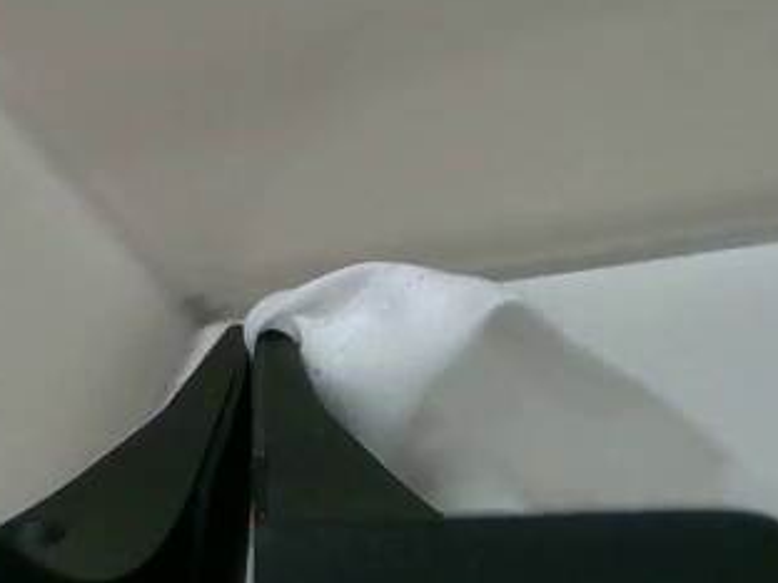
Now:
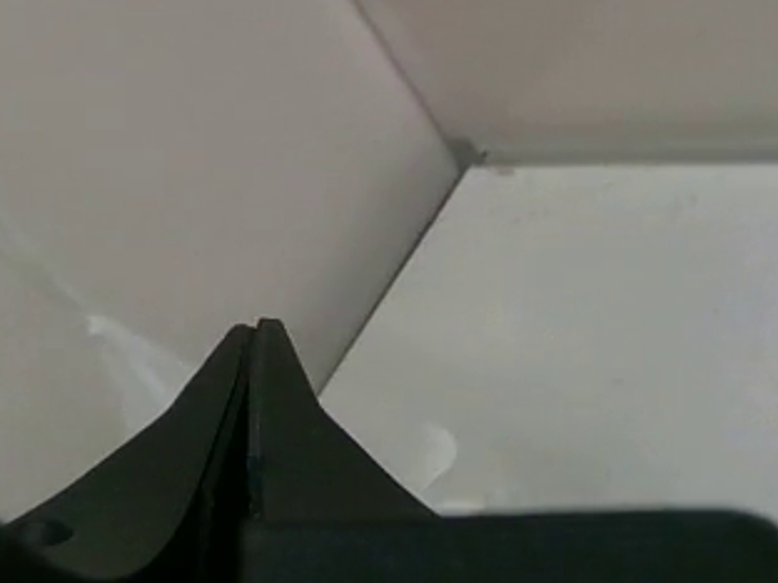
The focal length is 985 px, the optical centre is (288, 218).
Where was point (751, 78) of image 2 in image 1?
[445, 198]
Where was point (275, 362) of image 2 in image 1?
on the gripper
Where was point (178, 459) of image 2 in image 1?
on the gripper
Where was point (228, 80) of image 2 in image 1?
out of view
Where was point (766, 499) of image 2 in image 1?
out of view
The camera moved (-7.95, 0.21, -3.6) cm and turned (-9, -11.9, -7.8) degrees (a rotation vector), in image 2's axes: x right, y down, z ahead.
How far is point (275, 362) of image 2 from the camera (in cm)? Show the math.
In image 1: it moves with the camera, so can't triangulate
Estimated depth ≈ 12.7 cm
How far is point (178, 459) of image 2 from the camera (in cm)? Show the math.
In image 1: it moves with the camera, so can't triangulate
Estimated depth ≈ 9.4 cm
